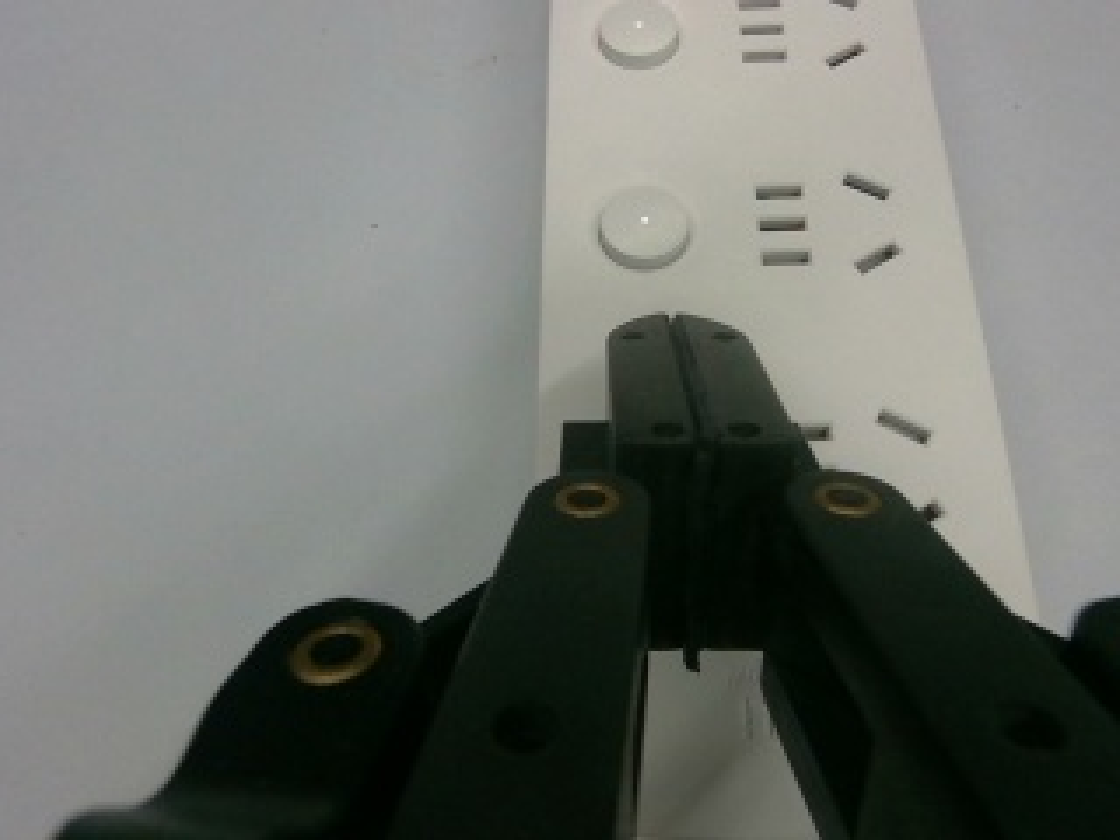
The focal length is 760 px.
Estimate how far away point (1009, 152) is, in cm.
16.8
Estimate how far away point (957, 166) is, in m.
0.17
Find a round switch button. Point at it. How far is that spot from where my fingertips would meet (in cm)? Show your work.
Where the fingertips would meet: pixel (684, 434), depth ≈ 11.2 cm
Round switch button: pixel (645, 225), depth ≈ 12.8 cm
Ahead = object depth - fingertip depth = 12.8 - 11.2 = 1.6 cm
Right of the fingertips ≈ -0.5 cm
Down from the fingertips ≈ -3.5 cm
Total distance = √(ahead² + right² + down²) = √(1.6² + (-0.5)² + (-3.5)²) = 3.9 cm
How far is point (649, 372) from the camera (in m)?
0.09
